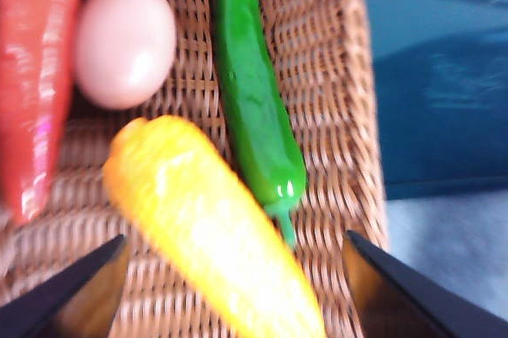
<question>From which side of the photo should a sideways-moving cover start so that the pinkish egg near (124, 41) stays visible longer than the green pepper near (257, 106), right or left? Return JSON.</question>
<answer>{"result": "right"}</answer>
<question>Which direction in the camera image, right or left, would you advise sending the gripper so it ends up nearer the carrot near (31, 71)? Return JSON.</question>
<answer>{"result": "left"}</answer>
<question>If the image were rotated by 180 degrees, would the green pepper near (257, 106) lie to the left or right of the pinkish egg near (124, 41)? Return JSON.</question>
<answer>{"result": "left"}</answer>
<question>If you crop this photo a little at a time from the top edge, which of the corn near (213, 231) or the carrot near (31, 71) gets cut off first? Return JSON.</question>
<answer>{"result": "the carrot"}</answer>
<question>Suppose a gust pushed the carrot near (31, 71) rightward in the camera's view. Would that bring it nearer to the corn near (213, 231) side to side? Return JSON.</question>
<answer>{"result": "yes"}</answer>
